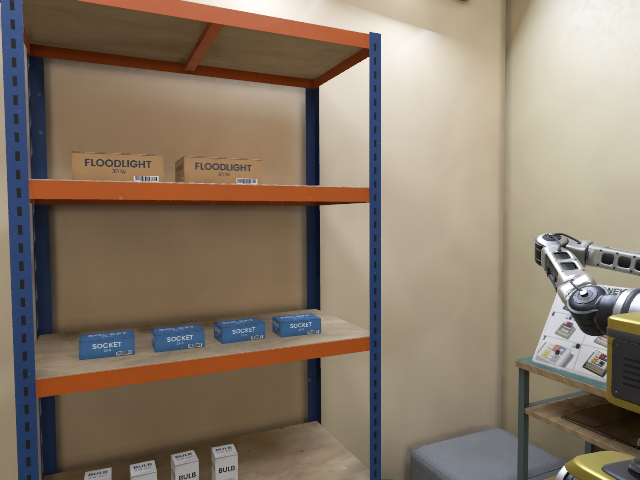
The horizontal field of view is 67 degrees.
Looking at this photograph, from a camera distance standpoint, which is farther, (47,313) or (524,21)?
(524,21)

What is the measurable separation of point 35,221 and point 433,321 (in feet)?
4.976

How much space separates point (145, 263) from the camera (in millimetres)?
1546

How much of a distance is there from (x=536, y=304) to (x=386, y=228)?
0.734 m

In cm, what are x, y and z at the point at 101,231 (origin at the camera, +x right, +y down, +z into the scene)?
(-67.7, -2.6, 148.8)

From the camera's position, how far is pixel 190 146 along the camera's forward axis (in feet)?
5.219

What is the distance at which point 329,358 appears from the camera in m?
1.842

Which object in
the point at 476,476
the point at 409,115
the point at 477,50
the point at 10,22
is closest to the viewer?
the point at 10,22

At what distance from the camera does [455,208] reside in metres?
2.072

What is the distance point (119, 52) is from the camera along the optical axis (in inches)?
56.94

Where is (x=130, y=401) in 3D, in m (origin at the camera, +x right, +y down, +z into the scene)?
(-0.609, 0.519, 1.544)

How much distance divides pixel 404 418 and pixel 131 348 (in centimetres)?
124.5

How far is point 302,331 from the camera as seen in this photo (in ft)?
4.541

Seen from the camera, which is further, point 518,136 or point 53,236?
point 518,136

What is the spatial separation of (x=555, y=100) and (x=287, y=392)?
5.105ft

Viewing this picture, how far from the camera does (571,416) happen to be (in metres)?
1.532

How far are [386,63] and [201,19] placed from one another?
94.9cm

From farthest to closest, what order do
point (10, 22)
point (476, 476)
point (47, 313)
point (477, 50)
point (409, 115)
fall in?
point (477, 50)
point (409, 115)
point (476, 476)
point (47, 313)
point (10, 22)

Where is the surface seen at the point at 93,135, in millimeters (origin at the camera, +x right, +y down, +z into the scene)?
(-692, -319, 1467)

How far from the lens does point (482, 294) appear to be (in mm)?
2156

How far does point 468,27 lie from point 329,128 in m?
0.820

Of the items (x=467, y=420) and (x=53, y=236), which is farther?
(x=467, y=420)

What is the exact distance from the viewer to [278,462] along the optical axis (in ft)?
4.919
